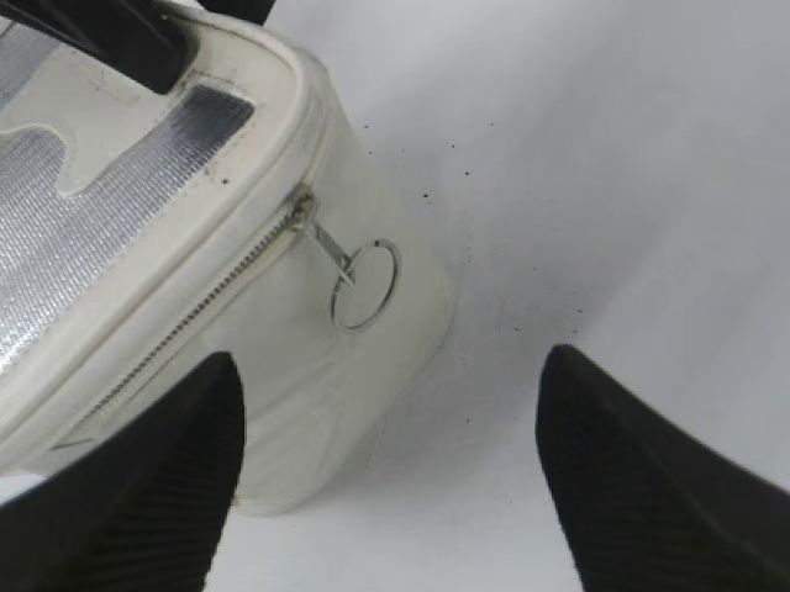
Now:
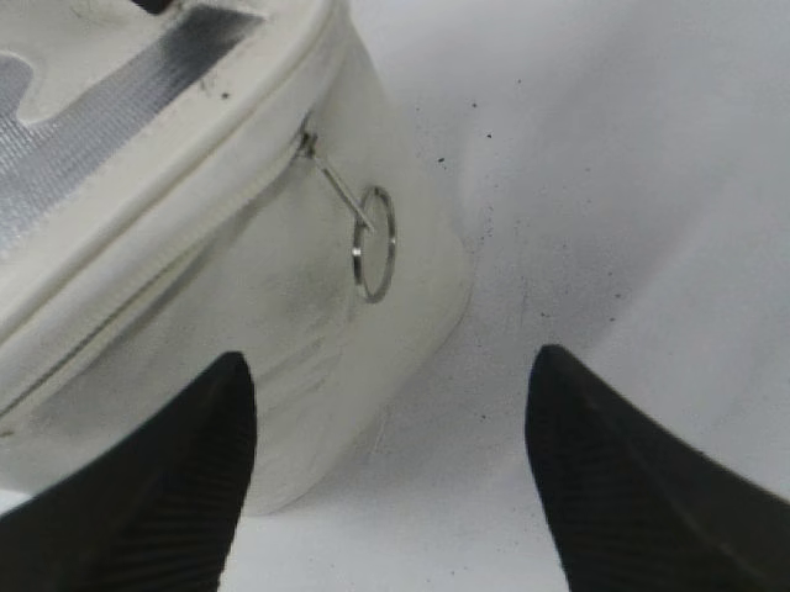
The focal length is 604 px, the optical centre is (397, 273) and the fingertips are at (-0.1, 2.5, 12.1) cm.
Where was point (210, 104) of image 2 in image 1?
[213, 188]
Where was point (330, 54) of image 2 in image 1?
[308, 142]
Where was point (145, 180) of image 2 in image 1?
[167, 252]
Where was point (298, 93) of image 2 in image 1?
[282, 177]
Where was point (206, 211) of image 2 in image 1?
[212, 276]
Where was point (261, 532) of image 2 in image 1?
[275, 528]
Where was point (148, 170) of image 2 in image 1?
[169, 244]
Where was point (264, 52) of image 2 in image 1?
[255, 143]
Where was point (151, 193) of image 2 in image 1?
[170, 263]
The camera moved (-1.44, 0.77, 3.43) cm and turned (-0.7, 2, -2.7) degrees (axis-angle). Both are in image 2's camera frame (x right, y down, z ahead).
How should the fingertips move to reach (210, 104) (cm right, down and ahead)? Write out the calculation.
Same point in image 1: (213, 188)
Lens distortion: small
Without the rotation = (213, 188) rotated by (0.7, -2, 2.7) degrees = (194, 170)
Shift in y = 170 − 104 = 66 px
Pixels from centre = 170 − 273 = -103 px
Depth = (focal length × move down − pixels from centre × move ahead) ÷ shift = (604 × 0.77 − (-103) × 3.43) ÷ 66 = (465.08 − (-353.29)) ÷ 66 = 818.37 ÷ 66 = 12.4 cm
Right of the camera = (x − centre x) × depth ÷ focal length = (210 − 397) × 12.4 ÷ 604 = -3.8 cm
Down from the camera = (y − centre y) × depth ÷ focal length = (104 − 273) × 12.4 ÷ 604 = -3.5 cm
From the fingertips = (right, down, depth) − fingertips = (-3.8, -3.5, 12.4) − (-0.1, 2.5, 12.1) = (-3.7, -6.0, 0.3) cm
Between the fingers? no
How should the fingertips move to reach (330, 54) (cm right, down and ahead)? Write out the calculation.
Same point in image 1: (308, 142)
Lens distortion: small
Without the rotation = (308, 142) rotated by (0.7, -2, 2.7) degrees = (293, 129)
Shift in y = 129 − 54 = 75 px
Pixels from centre = 129 − 273 = -144 px
Depth = (focal length × move down − pixels from centre × move ahead) ÷ shift = (604 × 0.77 − (-144) × 3.43) ÷ 75 = (465.08 − (-493.92)) ÷ 75 = 959 ÷ 75 = 12.8 cm
Right of the camera = (x − centre x) × depth ÷ focal length = (330 − 397) × 12.8 ÷ 604 = -1.4 cm
Down from the camera = (y − centre y) × depth ÷ focal length = (54 − 273) × 12.8 ÷ 604 = -4.6 cm
From the fingertips = (right, down, depth) − fingertips = (-1.4, -4.6, 12.8) − (-0.1, 2.5, 12.1) = (-1.3, -7.1, 0.7) cm
Between the fingers? no
